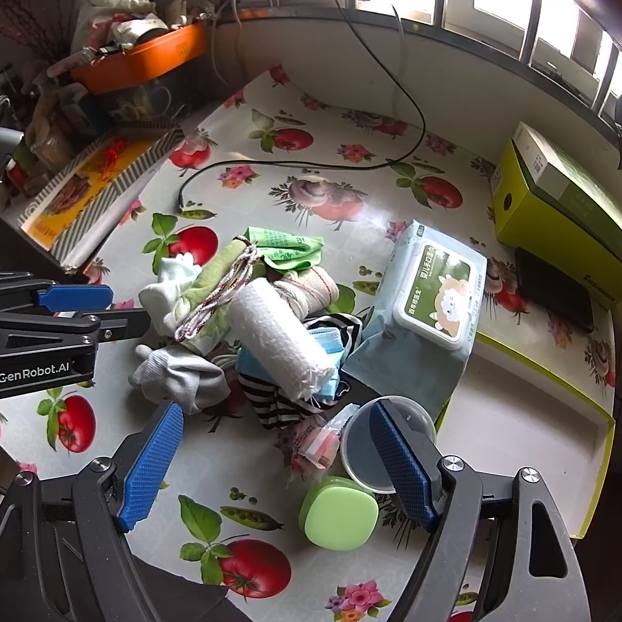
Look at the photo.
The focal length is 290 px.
<question>Check whether the width of the white towel at pixel (260, 316) is under 0.7 in. Return a boolean.</question>
<answer>false</answer>
<question>When you look at this photo, can you tell me which of the two, the white towel at pixel (260, 316) or the green cloth at pixel (286, 251), is positioned farther away from the camera that took it? Answer in a sentence.</question>
<answer>The green cloth is further away.</answer>
<question>Give an estimate of the distance between the green cloth at pixel (286, 251) and the striped cloth at pixel (275, 411). No need to be exact. Answer in a sentence.</question>
<answer>I'd say 6 in.</answer>
